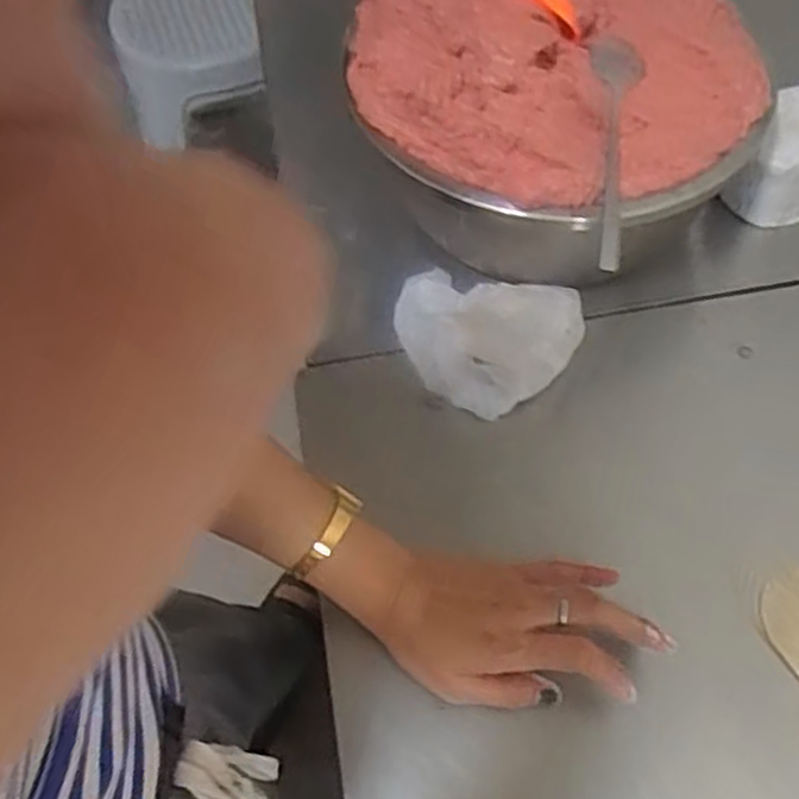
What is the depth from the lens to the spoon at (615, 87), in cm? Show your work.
Edges: (606, 34), (617, 271)
Physical size across the view ≈ 14.4 cm
Size in pixels = sqrt((617 - 606)^2 + (271 - 34)^2) = 237 px
Focal length ≈ 860 px
Distance = focal length * physical size / size in pixels = 860 * 14.4 / 237 = 52.3 cm
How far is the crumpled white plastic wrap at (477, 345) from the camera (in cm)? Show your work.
Edges: (394, 329), (585, 329)
Physical size across the view ≈ 13.1 cm
Size in pixels = 585 - 394 = 191 px
Distance = focal length * physical size / size in pixels = 860 * 13.1 / 191 = 59.0 cm
